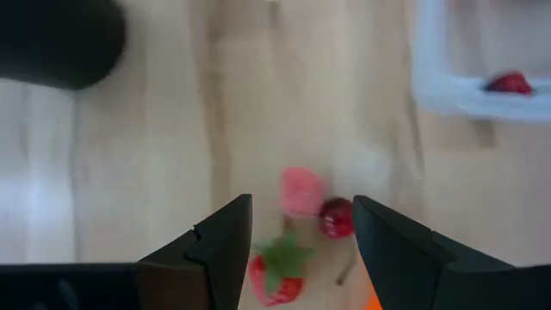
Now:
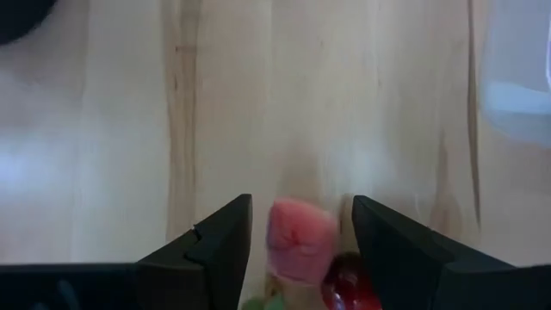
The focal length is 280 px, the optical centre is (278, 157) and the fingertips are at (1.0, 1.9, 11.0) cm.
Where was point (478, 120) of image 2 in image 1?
[417, 111]
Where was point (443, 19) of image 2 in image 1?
[388, 36]
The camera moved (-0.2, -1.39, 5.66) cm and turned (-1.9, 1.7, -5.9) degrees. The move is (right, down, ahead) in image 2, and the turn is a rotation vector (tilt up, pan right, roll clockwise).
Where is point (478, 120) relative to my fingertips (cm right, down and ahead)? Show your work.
Match in image 1: (417, 111)
Lens distortion: small
Without the rotation = (417, 111) rotated by (1.9, -1.7, 5.9) degrees = (412, 116)
Parallax in x = 412 − 478 = -66 px
Pixels from centre = 412 − 278 = 134 px
Depth = (focal length × move right − pixels from centre × move ahead) / parallax = (280 × (-0.2) − 134 × 5.66) / (-66) = (-56 − 758.44) / (-66) = -814.44 / (-66) = 12.3 cm
Right of the camera = (x − centre x) × depth / focal length = (478 − 278) × 12.3 / 280 = 8.8 cm
Down from the camera = (y − centre y) × depth / focal length = (120 − 157) × 12.3 / 280 = -1.6 cm
From the fingertips = (right, down, depth) − fingertips = (8.8, -1.6, 12.3) − (1.0, 1.9, 11.0) = (7.8, -3.5, 1.3) cm
Would the fingertips close on that exact spot? no
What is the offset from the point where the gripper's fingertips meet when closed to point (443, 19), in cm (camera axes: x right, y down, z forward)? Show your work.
Match in image 1: (388, 36)
Lens distortion: small
Without the rotation = (388, 36) rotated by (1.9, -1.7, 5.9) degrees = (392, 38)
Parallax in x = 392 − 443 = -51 px
Pixels from centre = 392 − 278 = 114 px
Depth = (focal length × move right − pixels from centre × move ahead) / parallax = (280 × (-0.2) − 114 × 5.66) / (-51) = (-56 − 645.24) / (-51) = -701.24 / (-51) = 13.7 cm
Right of the camera ≈ 8.2 cm
Down from the camera ≈ -6.9 cm
From the fingertips = (right, down, depth) − fingertips = (8.2, -6.9, 13.7) − (1.0, 1.9, 11.0) = (7.2, -8.8, 2.7) cm
Would the fingertips close on that exact spot? no
